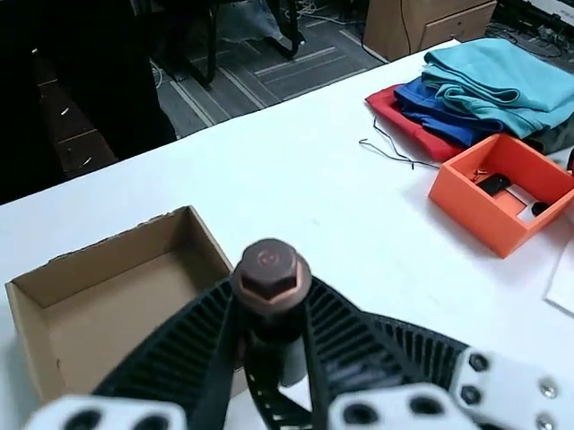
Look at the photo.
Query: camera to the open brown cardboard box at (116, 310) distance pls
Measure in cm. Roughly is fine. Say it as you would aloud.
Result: thirty-seven centimetres
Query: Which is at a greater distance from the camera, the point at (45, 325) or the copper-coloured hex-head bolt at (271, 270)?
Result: the point at (45, 325)
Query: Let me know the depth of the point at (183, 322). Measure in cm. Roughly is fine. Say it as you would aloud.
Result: ten centimetres
